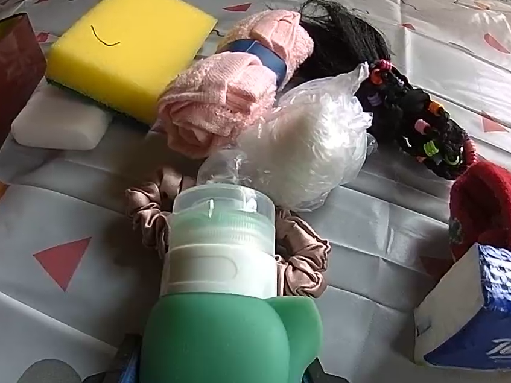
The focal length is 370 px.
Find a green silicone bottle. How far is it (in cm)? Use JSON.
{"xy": [228, 348], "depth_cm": 9.2}
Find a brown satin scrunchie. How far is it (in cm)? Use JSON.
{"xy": [302, 251], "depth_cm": 13.7}
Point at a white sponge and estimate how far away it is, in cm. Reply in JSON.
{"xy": [54, 117], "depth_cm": 18.4}
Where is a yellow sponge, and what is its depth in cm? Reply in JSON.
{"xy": [121, 55], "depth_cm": 16.9}
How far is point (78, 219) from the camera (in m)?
0.17
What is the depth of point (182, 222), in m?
0.12
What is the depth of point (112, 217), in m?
0.17
